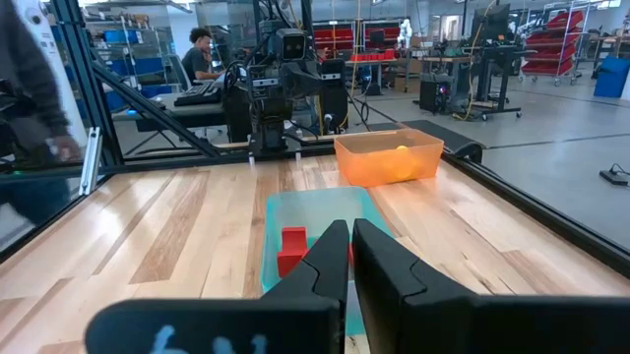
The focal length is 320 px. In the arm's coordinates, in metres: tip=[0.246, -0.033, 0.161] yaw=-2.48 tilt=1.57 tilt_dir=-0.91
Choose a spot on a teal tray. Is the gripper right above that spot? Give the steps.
Teal tray: pixel (309, 209)
Spot straight below the gripper: below the image
Error right in the image: about -0.033 m
Error up in the image: about 0.285 m
Image right, in the arm's axes = (cos(yaw), sin(yaw)) = (cos(-2.48), sin(-2.48)) = (-0.789, -0.614)
Image up, in the arm's axes = (-sin(yaw), cos(yaw)) = (0.614, -0.789)
Move = error right * image right + error up * image up = -0.033 * (-0.789, -0.614) + 0.285 * (0.614, -0.789) = (0.201, -0.205) m
Goal = tip + move = (0.246, -0.033) + (0.201, -0.205) = (0.447, -0.238) m
Distance to move = sqrt(0.201^2 + (-0.205)^2) = 0.287 m
Lined up (within 0.02 m)? 0.287 >= 0.02, so no
